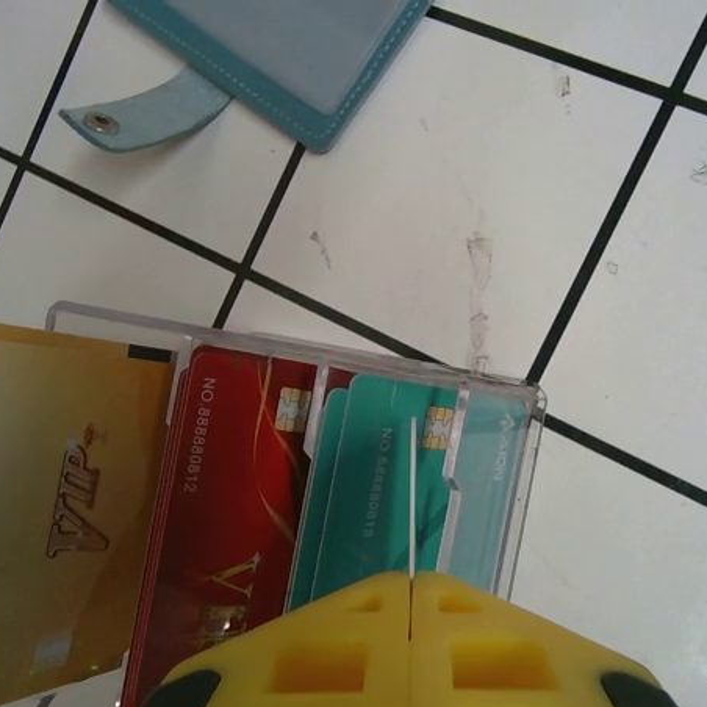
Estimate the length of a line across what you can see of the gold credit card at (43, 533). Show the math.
Physical size ≈ 8.8 cm
Endpoints: (13, 699), (80, 338)
Size in the image = √((80 − 13)² + (699 − 338)²) = 367 px
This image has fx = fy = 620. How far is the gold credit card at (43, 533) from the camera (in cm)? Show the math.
Depth = focal length × physical size / size in the image = 620 × 8.8 / 367 = 14.9 cm
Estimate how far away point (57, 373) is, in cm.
14.3
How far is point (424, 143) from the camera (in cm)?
19.2
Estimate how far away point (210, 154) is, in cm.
20.9
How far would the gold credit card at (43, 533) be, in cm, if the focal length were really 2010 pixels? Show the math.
Depth = focal length × physical size / size in the image = 2010 × 8.8 / 367 = 48.2 cm
